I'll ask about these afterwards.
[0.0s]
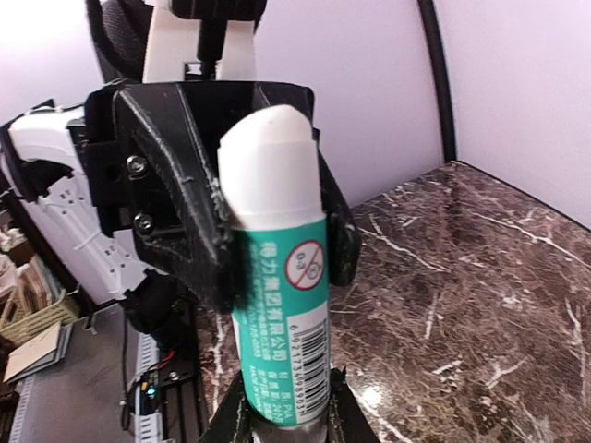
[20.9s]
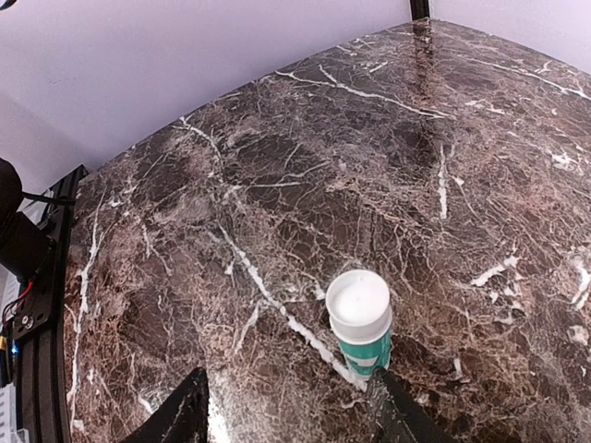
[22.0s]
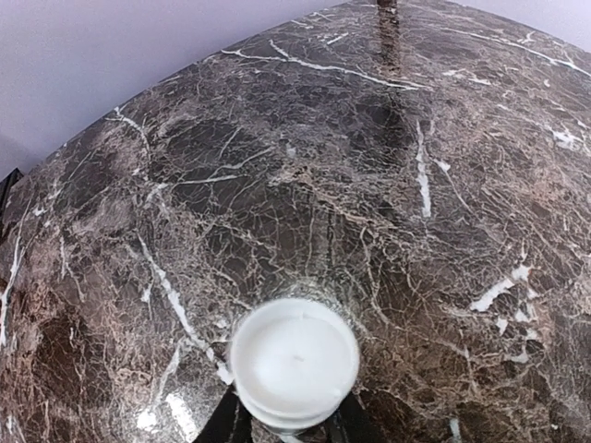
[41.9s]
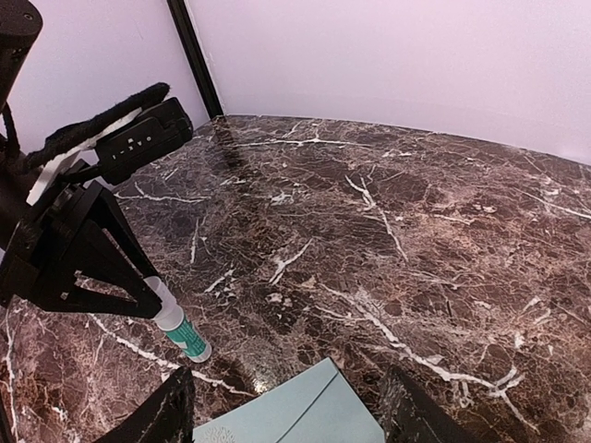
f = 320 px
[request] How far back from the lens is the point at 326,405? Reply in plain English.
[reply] Looking through the camera, the point at 326,405 is about 204 millimetres away.
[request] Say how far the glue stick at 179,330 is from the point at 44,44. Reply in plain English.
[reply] A string stretched from the glue stick at 179,330 to the point at 44,44 would measure 632 millimetres.
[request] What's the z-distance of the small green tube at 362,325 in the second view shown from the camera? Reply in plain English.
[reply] The depth at the small green tube at 362,325 in the second view shown is 98 millimetres.
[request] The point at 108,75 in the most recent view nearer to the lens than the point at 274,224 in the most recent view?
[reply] No
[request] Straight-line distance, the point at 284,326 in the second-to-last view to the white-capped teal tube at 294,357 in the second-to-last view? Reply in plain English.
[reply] The segment joining the point at 284,326 in the second-to-last view and the white-capped teal tube at 294,357 in the second-to-last view has a length of 7 millimetres.
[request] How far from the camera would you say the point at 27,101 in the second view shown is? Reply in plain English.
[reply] In camera coordinates, the point at 27,101 in the second view shown has a depth of 345 millimetres.
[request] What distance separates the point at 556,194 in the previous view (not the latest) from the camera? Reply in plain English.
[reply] Looking through the camera, the point at 556,194 in the previous view (not the latest) is about 139 millimetres away.
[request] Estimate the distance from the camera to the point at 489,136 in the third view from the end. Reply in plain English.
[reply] The range from the camera to the point at 489,136 in the third view from the end is 243 millimetres.
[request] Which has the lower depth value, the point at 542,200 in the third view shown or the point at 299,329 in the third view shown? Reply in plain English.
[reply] Checking the point at 542,200 in the third view shown against the point at 299,329 in the third view shown, the one with less depth is the point at 299,329 in the third view shown.
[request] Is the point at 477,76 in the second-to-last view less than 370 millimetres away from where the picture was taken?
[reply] Yes
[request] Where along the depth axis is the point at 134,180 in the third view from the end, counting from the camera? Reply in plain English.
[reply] The distance between the lens and the point at 134,180 in the third view from the end is 355 millimetres.
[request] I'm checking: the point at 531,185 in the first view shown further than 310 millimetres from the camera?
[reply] Yes
